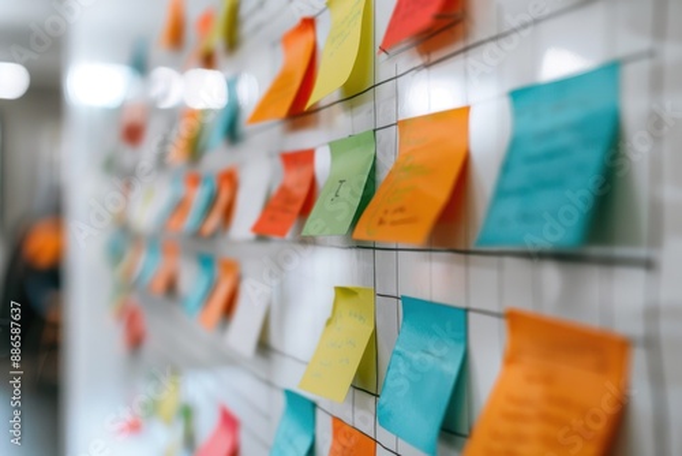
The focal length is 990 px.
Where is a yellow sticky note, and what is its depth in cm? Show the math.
Pixel: (343, 344)
Endpoints: (322, 396), (363, 288)
Apparent size = sqrt((363 - 322)^2 + (396 - 288)^2) = 116 px
Real size: about 7.1 cm
Depth = focal length * real size / apparent size = 990 * 7.1 / 116 = 60.6 cm
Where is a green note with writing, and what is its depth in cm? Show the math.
Pixel: (344, 187)
Endpoints: (325, 235), (370, 130)
Apparent size = sqrt((370 - 325)^2 + (235 - 130)^2) = 114 px
Real size: about 7.0 cm
Depth = focal length * real size / apparent size = 990 * 7.0 / 114 = 60.8 cm
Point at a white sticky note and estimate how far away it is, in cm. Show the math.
Pixel: (250, 197)
Endpoints: (239, 239), (261, 159)
Apparent size = sqrt((261 - 239)^2 + (239 - 159)^2) = 83 px
Real size: about 6.6 cm
Depth = focal length * real size / apparent size = 990 * 6.6 / 83 = 78.7 cm
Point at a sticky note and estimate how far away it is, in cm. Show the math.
Pixel: (555, 163)
Endpoints: (519, 246), (602, 67)
Apparent size = sqrt((602 - 519)^2 + (246 - 67)^2) = 197 px
Real size: about 8.9 cm
Depth = focal length * real size / apparent size = 990 * 8.9 / 197 = 44.7 cm
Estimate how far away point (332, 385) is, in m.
0.60
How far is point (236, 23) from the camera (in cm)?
83.7
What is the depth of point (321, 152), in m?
0.66
